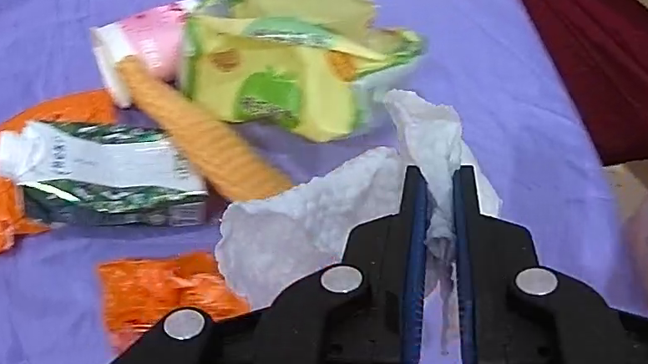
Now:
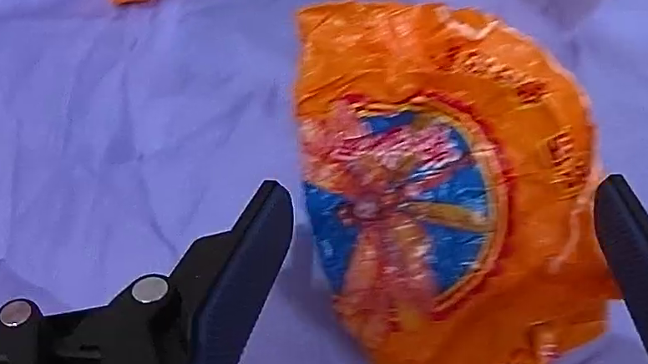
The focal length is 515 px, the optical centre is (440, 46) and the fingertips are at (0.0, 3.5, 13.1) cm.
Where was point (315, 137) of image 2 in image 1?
[118, 343]
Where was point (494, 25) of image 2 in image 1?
[202, 275]
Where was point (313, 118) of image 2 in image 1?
[115, 332]
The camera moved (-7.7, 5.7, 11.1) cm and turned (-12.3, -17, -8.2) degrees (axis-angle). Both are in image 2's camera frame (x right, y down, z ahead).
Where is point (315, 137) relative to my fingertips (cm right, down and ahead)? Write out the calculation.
Same point in image 1: (118, 343)
Lens distortion: too large to triangulate
Estimated depth ~ 15.3 cm
Right of the camera = (x - centre x) * depth / focal length = (315 - 440) * 15.3 / 515 = -3.7 cm
Down from the camera = (y - centre y) * depth / focal length = (137 - 46) * 15.3 / 515 = 2.7 cm
From the fingertips = (right, down, depth) - fingertips = (-3.7, 2.7, 15.3) - (0.0, 3.5, 13.1) = (-3.7, -0.8, 2.2) cm
Between the fingers? no
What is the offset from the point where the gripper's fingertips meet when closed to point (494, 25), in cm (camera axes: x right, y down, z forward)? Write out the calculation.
Same point in image 1: (202, 275)
Lens distortion: too large to triangulate
Estimated depth ~ 16.1 cm
Right of the camera = (x - centre x) * depth / focal length = (494 - 440) * 16.1 / 515 = 1.7 cm
Down from the camera = (y - centre y) * depth / focal length = (25 - 46) * 16.1 / 515 = -0.7 cm
From the fingertips = (right, down, depth) - fingertips = (1.7, -0.7, 16.1) - (0.0, 3.5, 13.1) = (1.7, -4.2, 3.0) cm
Between the fingers? no
